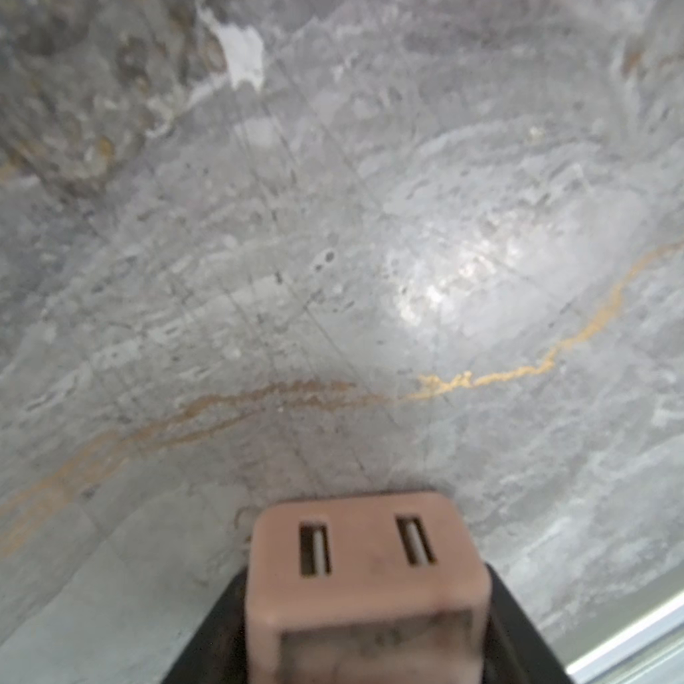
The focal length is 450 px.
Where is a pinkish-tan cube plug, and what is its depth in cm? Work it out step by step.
Location: (362, 621)
Edges: (245, 608), (488, 608)
Span in pixels = 488 - 245 = 243 px
True span ≈ 3.8 cm
Distance from the camera = focal length · true span / span in pixels = 450 · 3.8 / 243 = 7.0 cm
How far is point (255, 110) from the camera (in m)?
0.07
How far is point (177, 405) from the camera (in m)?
0.08
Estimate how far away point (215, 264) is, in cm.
7.2
